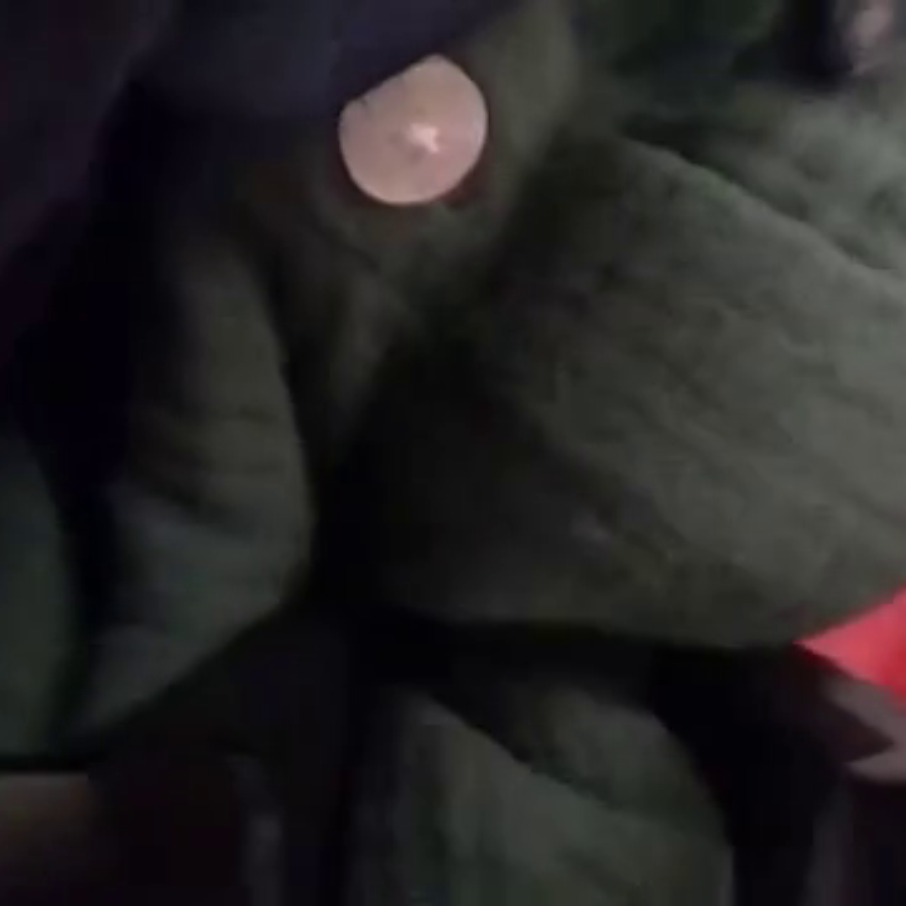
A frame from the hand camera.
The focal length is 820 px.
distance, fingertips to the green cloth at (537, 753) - 3.5 centimeters
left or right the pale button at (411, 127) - left
